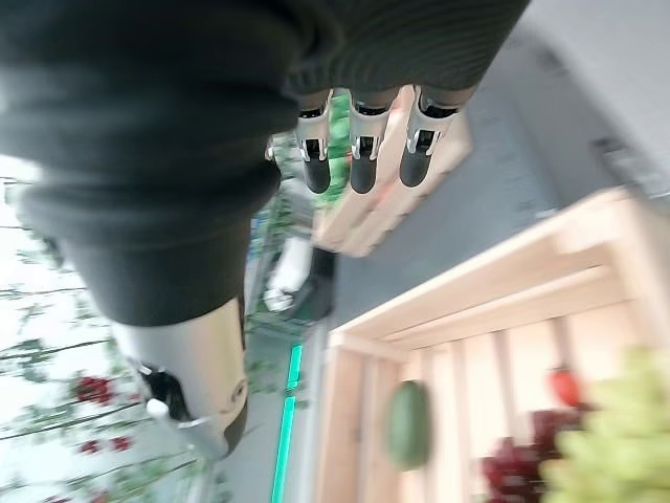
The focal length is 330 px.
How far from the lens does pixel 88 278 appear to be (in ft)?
0.23

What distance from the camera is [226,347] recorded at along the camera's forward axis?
9.3 centimetres

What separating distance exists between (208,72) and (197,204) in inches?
0.88

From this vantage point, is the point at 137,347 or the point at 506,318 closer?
the point at 137,347

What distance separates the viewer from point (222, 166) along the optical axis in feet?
0.20

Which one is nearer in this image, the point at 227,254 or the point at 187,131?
the point at 187,131

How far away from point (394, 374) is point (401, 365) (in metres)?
0.02

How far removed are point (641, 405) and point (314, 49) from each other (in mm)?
227

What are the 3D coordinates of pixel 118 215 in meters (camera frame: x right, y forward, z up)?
(-0.035, 0.058, 0.009)

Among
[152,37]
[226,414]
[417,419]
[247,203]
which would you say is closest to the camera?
[152,37]

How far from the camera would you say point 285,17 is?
51 mm

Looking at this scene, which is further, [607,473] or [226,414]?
[607,473]

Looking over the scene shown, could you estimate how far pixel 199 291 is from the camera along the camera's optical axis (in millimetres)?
76

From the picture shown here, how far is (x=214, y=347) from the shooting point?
3.54 inches

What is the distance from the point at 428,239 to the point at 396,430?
0.32 m

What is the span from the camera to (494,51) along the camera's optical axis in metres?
0.08

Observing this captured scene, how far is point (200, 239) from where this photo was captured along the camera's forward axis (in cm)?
6.6

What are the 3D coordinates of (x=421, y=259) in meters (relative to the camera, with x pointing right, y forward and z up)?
(0.184, 0.594, 0.015)

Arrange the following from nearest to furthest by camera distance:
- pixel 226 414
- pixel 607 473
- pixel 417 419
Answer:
pixel 226 414
pixel 607 473
pixel 417 419

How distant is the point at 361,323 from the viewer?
0.46 meters

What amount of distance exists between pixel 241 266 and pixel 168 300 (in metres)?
0.02

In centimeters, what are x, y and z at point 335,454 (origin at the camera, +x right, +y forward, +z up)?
(2.2, 46.1, -26.1)

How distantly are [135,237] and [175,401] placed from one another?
60mm
